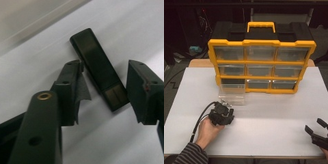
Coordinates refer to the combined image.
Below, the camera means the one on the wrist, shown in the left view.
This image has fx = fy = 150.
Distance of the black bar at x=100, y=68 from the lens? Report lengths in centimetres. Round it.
10cm
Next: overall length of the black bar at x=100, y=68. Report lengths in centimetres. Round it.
6cm
